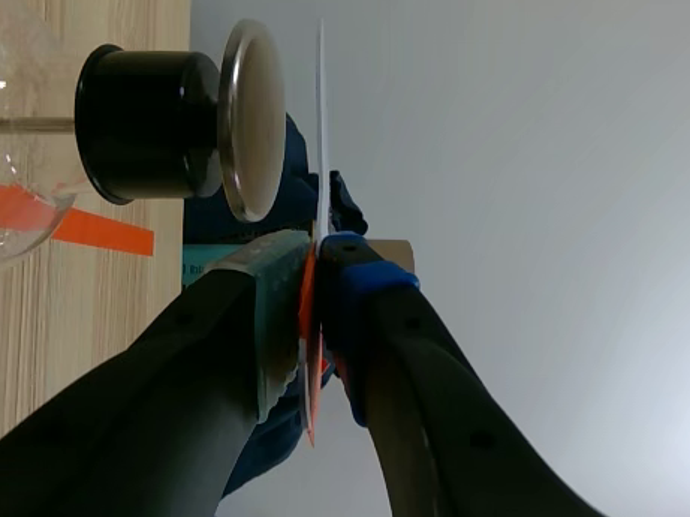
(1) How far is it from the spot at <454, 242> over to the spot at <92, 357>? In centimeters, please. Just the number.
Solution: 87.1
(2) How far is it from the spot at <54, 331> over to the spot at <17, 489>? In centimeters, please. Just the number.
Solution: 29.6
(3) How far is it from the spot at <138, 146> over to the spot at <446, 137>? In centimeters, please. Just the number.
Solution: 94.0
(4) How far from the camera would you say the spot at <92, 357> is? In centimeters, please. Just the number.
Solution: 36.3
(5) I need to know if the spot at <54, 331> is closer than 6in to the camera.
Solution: no
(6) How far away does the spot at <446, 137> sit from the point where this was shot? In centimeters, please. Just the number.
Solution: 102.5
